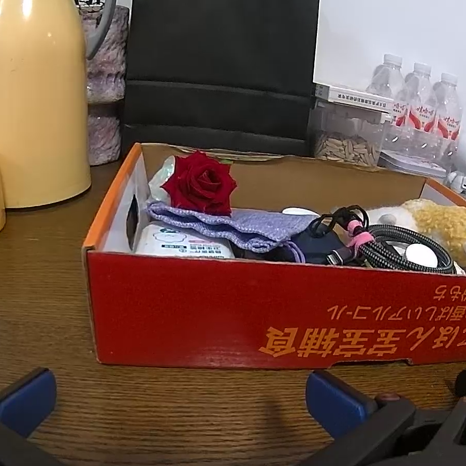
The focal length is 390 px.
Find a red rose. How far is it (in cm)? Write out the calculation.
Location: (202, 184)
Edge pixels: (171, 175), (234, 189)
Size in pixels = √((234 − 171)² + (189 − 175)²) = 65 px
Actual size ≈ 5.1 cm
Depth = focal length × actual size ÷ size in pixels = 390 × 5.1 ÷ 65 = 30.6 cm
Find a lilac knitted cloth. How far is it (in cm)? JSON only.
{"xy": [257, 231], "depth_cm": 22.7}
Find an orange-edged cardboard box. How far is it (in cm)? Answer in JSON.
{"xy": [239, 313], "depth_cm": 18.2}
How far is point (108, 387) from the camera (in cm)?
19.4
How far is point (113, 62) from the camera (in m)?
0.46
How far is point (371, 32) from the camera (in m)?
0.49
